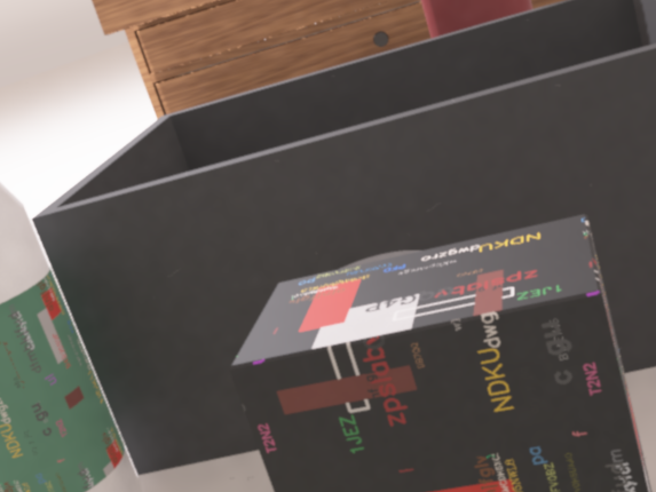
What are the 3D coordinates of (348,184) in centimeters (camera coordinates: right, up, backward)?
(1.1, 3.2, -53.2)

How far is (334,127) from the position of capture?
0.778 meters

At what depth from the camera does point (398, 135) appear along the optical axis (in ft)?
1.704

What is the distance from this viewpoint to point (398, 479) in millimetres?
275

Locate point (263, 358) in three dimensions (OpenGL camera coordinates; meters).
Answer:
(-0.017, -0.030, -0.270)

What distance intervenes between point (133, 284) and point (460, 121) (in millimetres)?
204

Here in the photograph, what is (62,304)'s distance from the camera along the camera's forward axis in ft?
1.722

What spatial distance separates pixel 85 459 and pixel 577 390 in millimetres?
334

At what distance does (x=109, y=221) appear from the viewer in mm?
556

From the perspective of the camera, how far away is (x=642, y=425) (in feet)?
1.629

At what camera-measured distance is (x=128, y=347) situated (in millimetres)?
582

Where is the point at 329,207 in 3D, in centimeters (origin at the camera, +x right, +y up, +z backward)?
(0.1, 2.1, -53.7)

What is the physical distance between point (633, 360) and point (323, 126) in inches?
12.90

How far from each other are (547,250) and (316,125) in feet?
1.678

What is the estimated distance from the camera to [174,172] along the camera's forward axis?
0.771 meters

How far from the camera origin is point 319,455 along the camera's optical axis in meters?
0.277
